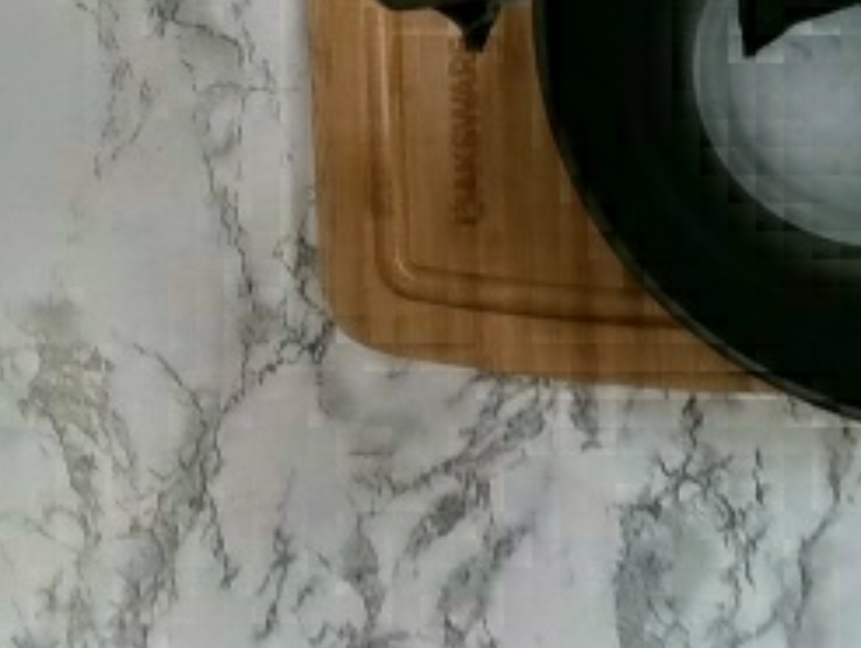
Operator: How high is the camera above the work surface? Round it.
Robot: It's 12 inches up.
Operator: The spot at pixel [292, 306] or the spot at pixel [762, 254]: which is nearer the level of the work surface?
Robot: The spot at pixel [292, 306] is lower.
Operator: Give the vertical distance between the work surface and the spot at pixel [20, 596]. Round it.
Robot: It's 0 inches up.
